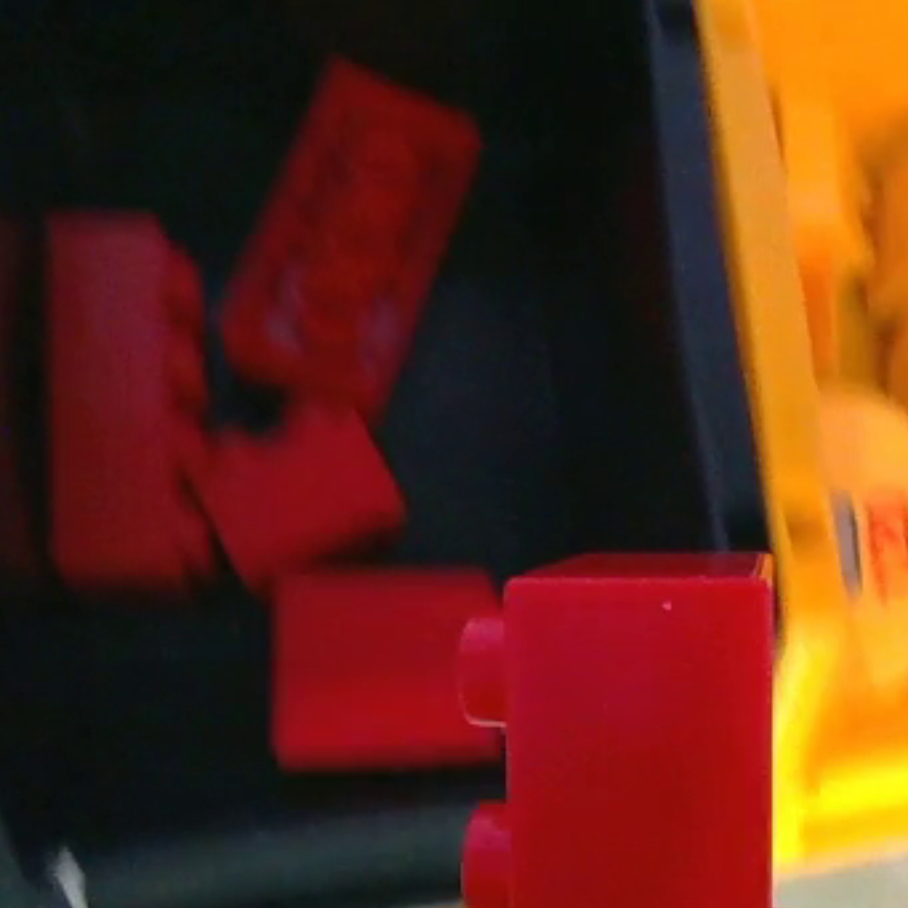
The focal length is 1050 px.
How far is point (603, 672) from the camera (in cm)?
7.0
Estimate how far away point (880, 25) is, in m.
0.21
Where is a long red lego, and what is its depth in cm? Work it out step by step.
Pixel: (360, 214)
Opposite edges: (267, 207), (433, 274)
Size in the image = sqrt((433 - 267)**2 + (274 - 207)**2) = 179 px
Physical size ~ 3.4 cm
Distance = focal length * physical size / size in the image = 1050 * 3.4 / 179 = 19.9 cm
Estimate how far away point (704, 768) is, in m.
0.07
